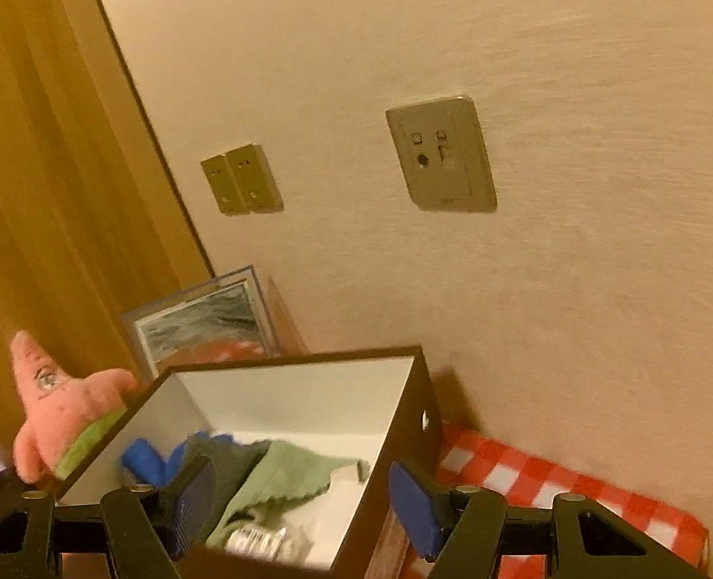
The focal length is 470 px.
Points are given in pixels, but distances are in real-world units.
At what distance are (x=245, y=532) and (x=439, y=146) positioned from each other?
0.374m

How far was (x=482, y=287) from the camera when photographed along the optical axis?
1.325ft

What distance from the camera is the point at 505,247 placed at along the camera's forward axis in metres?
0.365

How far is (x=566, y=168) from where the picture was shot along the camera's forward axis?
296 millimetres

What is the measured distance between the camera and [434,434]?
45.4 cm

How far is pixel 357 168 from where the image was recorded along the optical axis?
0.448 m

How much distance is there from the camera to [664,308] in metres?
0.281

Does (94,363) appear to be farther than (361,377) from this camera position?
Yes

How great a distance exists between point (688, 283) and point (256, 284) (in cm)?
53.5

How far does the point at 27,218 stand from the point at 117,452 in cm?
40.2

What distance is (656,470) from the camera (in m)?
0.328

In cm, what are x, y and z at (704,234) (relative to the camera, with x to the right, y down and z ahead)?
(21.4, -4.1, 23.8)

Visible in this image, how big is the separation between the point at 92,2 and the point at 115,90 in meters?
0.177

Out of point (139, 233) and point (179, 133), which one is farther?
point (139, 233)

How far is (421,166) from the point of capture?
1.260 feet

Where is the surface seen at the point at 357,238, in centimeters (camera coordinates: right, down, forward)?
(0.2, -5.2, 49.7)

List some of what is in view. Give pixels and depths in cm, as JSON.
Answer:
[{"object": "plush", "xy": [60, 416], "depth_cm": 54.7}, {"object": "cloths", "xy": [291, 474], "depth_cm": 46.5}, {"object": "box", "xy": [387, 544], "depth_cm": 32.1}]

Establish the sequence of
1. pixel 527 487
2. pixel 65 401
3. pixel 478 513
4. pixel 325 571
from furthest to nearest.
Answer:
pixel 65 401 → pixel 527 487 → pixel 325 571 → pixel 478 513
